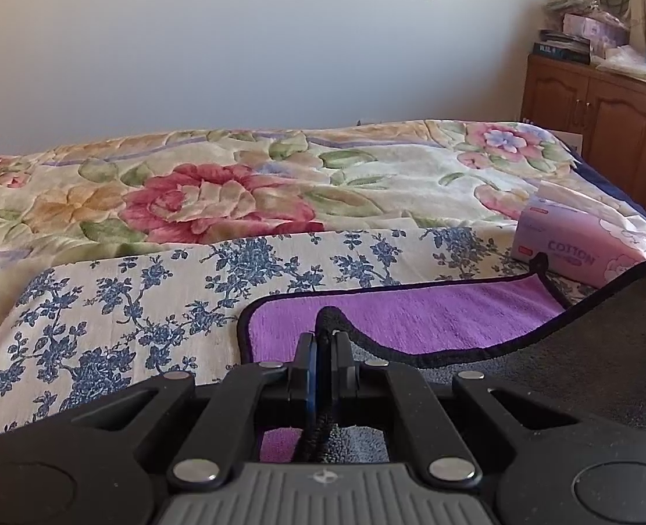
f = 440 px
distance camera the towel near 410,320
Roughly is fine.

approximately 34 cm

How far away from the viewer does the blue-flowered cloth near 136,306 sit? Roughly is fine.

approximately 34 cm

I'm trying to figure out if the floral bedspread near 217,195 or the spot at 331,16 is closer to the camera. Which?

the floral bedspread near 217,195

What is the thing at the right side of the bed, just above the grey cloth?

It is a pink soft package with the word "COTTON" printed on it.

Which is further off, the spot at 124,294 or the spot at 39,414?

the spot at 124,294

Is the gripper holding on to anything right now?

Yes, its fingertips are pinching the black-edged corner of a grey cloth.

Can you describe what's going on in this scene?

A dark gripper reaches over a bed covered with flowery fabrics, where cloths with black edging and a pink package are lying. A plain pale wall is behind the bed, and wooden furniture with things piled on top stands in the far right corner.

